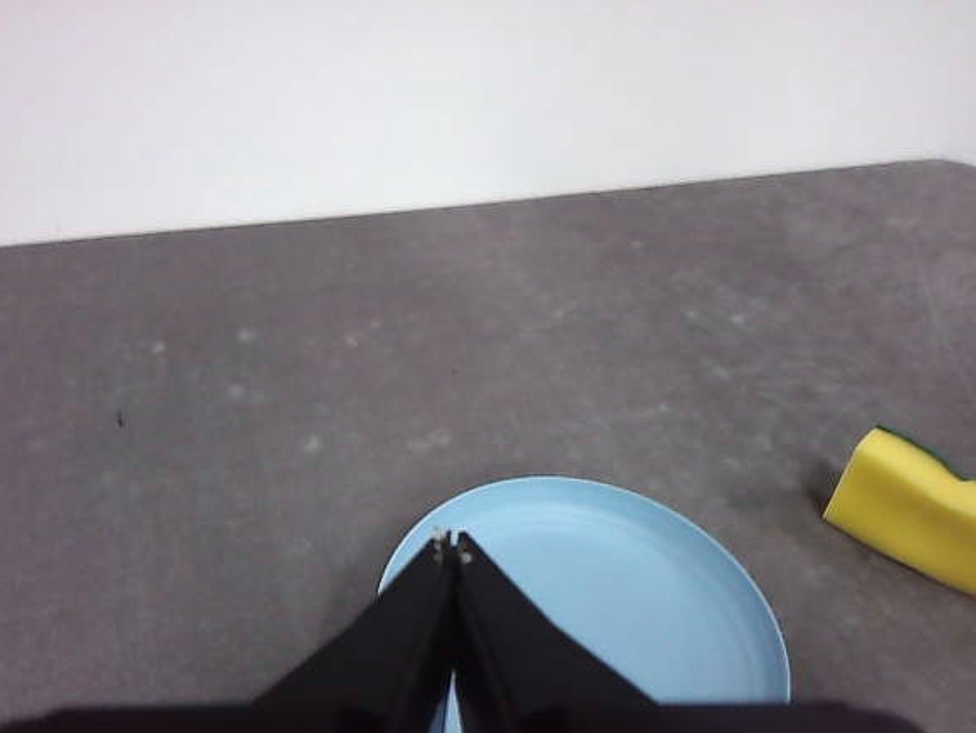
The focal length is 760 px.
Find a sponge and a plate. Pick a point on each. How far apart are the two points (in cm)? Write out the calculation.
Sponge: at (904, 527), depth: about 44.6 cm
Plate: at (615, 607), depth: about 41.7 cm
Gap in the image plane: about 17.8 cm
Depth gap = 44.6 - 41.7 = 2.9 cm
Total distance = sqrt(gap in the image plane^2 + depth gap^2) = sqrt(17.8^2 + 2.9^2) = 18.0 cm
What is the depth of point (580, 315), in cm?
66.3
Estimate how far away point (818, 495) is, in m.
0.51
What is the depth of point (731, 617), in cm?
40.7
